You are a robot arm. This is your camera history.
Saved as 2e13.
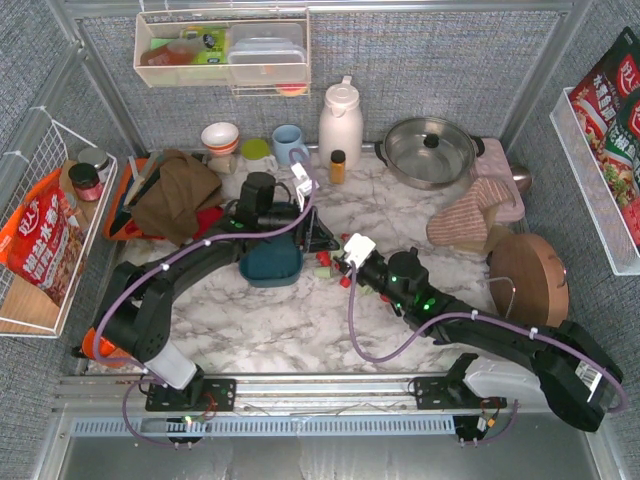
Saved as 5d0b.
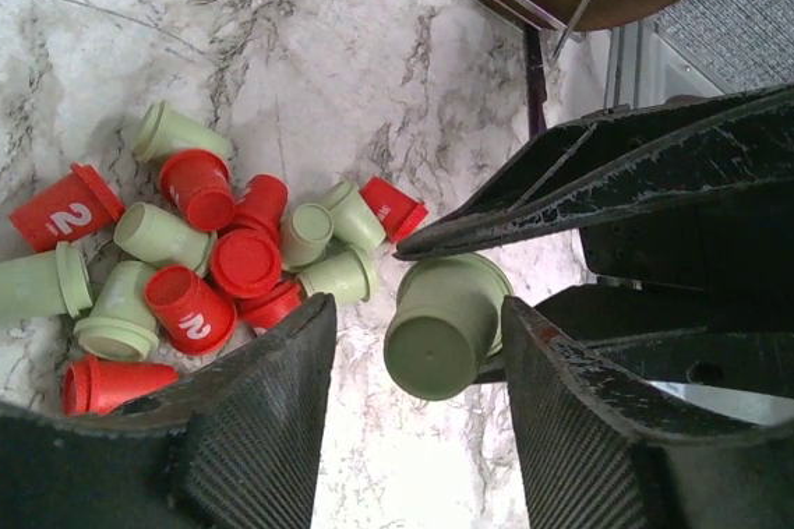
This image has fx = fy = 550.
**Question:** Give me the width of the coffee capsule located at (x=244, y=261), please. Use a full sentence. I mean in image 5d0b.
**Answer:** To fit around the coffee capsule located at (x=244, y=261), the fingers should spread 1.4 inches.

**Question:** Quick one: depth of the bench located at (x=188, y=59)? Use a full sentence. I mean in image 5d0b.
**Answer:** In camera coordinates, the bench located at (x=188, y=59) has a depth of 13.6 inches.

